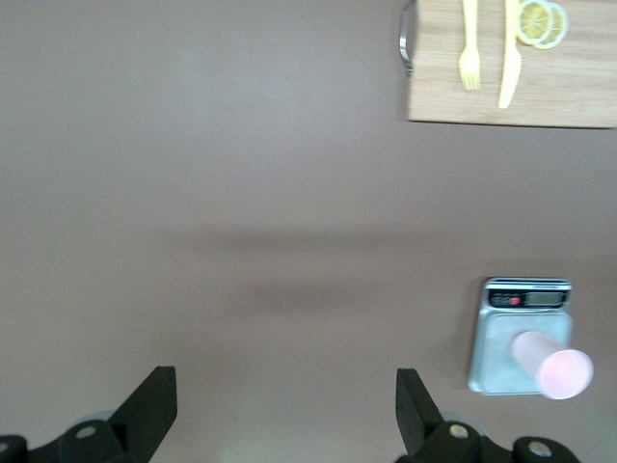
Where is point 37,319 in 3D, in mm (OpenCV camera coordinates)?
(-421, 129, 568)

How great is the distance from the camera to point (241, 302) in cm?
58.5

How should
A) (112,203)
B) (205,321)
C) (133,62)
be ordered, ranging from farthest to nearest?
(205,321), (112,203), (133,62)

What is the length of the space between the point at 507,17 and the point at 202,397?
73.5cm

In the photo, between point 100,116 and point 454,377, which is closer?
point 100,116

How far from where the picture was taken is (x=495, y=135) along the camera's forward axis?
1.829 ft

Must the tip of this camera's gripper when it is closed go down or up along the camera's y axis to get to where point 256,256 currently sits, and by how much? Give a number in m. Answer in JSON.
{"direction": "up", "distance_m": 0.031}

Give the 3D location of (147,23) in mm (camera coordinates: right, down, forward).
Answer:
(-219, -282, 493)

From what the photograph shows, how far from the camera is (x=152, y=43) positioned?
0.499 m

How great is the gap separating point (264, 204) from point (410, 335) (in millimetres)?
321

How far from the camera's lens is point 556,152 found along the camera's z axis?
57.0 cm

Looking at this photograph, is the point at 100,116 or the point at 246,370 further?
the point at 246,370

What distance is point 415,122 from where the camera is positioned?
21.46 inches

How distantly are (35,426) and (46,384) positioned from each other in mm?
81

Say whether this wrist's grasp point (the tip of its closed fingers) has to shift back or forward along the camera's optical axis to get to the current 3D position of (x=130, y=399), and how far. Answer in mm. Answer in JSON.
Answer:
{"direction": "back", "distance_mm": 42}

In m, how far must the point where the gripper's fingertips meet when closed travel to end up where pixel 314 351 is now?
0.466

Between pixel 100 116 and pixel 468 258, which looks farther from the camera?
pixel 468 258

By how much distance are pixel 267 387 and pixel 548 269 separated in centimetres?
50.3

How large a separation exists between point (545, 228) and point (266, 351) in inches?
19.32

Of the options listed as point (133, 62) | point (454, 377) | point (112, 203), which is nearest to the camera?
point (133, 62)

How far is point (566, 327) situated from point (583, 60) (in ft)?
1.339

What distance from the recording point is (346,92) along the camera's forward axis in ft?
1.737

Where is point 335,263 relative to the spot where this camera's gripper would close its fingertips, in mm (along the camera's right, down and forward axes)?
(47, -19, 418)

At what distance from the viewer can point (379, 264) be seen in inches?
23.13

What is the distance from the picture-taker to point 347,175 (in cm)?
55.5

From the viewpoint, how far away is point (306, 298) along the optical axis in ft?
1.938

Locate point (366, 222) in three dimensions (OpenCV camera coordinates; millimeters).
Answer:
(84, -20, 572)
